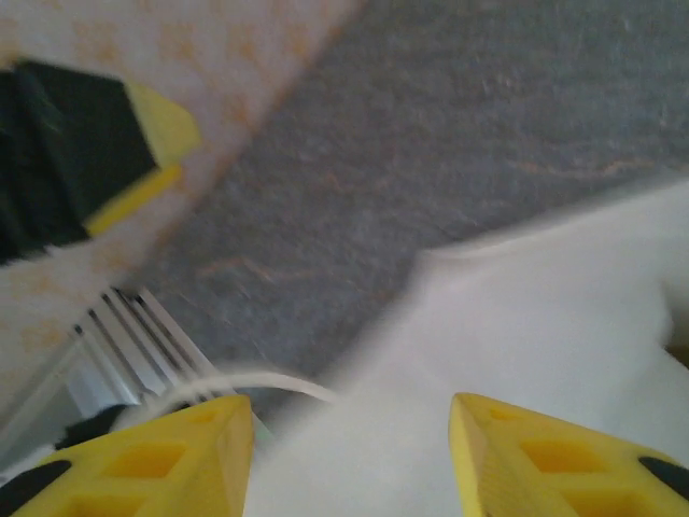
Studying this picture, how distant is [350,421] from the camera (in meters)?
0.414

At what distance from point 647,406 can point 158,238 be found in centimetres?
63.6

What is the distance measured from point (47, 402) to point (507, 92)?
2.413 feet

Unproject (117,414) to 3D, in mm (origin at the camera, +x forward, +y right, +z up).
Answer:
(363, -201, -138)

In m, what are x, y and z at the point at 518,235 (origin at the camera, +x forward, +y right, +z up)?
(0.425, 0.172, 0.020)

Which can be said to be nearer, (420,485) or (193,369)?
(420,485)

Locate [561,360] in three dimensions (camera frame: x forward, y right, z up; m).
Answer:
(0.366, 0.186, -0.092)

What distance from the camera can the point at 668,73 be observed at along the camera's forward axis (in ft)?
1.422

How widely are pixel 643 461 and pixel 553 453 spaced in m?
0.013

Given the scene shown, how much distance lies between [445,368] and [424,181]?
21.5 cm

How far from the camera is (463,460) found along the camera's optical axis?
0.279 ft

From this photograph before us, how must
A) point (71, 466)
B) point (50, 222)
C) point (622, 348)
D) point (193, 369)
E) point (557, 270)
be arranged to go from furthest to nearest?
point (193, 369) → point (557, 270) → point (622, 348) → point (50, 222) → point (71, 466)

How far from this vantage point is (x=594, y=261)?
388 mm

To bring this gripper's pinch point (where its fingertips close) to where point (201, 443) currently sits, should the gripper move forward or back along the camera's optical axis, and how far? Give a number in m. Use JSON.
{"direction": "back", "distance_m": 0.025}

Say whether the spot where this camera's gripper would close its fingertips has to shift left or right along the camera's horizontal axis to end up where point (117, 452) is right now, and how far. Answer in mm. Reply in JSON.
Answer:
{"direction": "left", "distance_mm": 38}

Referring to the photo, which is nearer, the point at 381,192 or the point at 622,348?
the point at 622,348

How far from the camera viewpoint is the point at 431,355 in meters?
0.410

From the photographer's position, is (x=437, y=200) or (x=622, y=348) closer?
(x=622, y=348)

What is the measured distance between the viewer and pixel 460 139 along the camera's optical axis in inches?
19.59

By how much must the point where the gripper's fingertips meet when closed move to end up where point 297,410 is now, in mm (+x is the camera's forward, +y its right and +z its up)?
(345, -54, -128)

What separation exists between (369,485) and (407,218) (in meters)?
0.276

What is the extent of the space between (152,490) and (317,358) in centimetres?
40.6

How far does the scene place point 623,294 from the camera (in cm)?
36.8

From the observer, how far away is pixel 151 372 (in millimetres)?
536

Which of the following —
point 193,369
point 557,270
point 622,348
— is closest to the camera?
point 622,348

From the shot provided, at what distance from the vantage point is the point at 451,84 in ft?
1.756

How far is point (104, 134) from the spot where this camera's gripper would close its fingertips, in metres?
0.141
